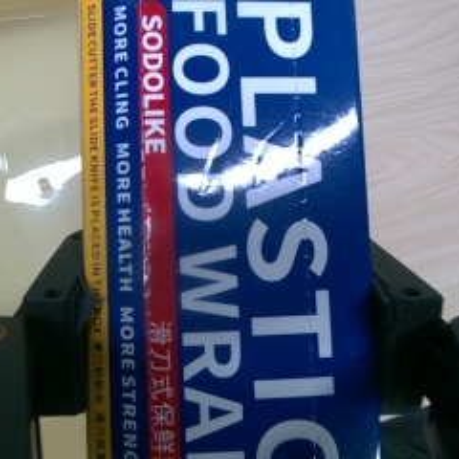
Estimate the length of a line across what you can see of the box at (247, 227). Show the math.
True size ≈ 5.5 cm
Edges: (84, 231), (365, 225)
Size in pixels = sqrt((365 - 84)^2 + (231 - 225)^2) = 281 px
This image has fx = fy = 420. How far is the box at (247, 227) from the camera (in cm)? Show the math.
Depth = focal length * true size / size in pixels = 420 * 5.5 / 281 = 8.2 cm
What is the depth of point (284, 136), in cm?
8.2
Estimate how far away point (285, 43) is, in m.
0.084
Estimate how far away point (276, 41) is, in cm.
8.4
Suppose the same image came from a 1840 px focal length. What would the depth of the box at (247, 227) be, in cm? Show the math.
Depth = focal length * true size / size in pixels = 1840 * 5.5 / 281 = 36.0 cm
